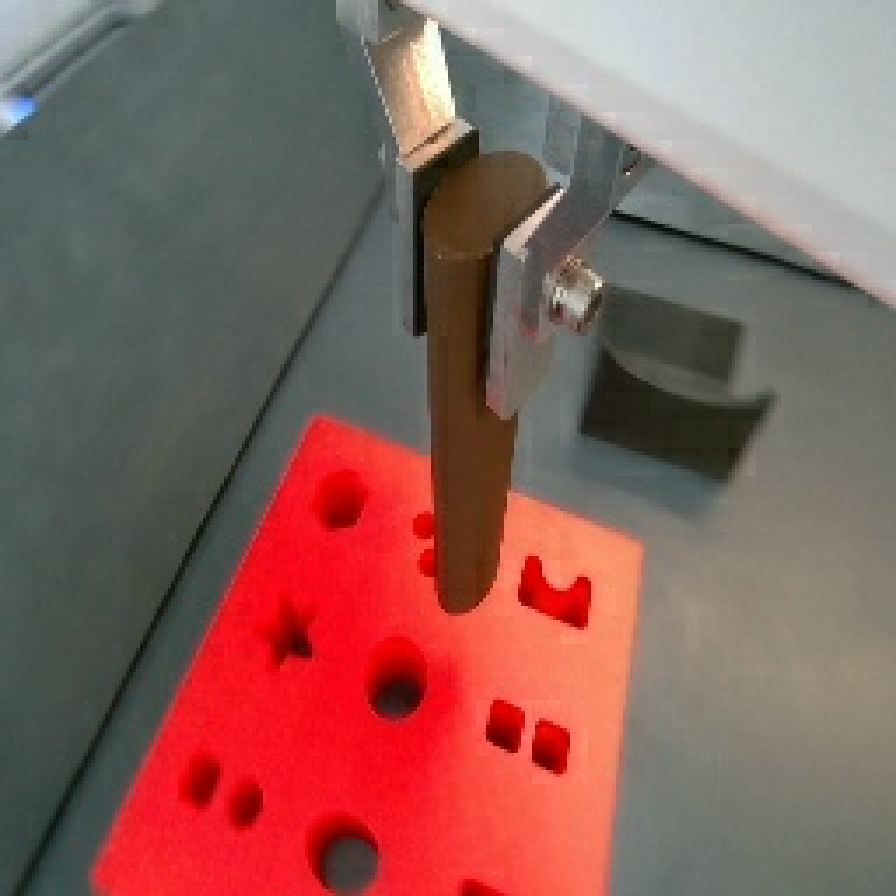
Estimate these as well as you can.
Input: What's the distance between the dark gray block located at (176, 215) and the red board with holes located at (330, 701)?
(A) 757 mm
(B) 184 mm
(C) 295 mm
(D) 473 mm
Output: C
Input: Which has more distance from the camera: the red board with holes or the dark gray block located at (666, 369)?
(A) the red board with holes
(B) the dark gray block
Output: B
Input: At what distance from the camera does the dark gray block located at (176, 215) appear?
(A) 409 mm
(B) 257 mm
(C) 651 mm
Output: A
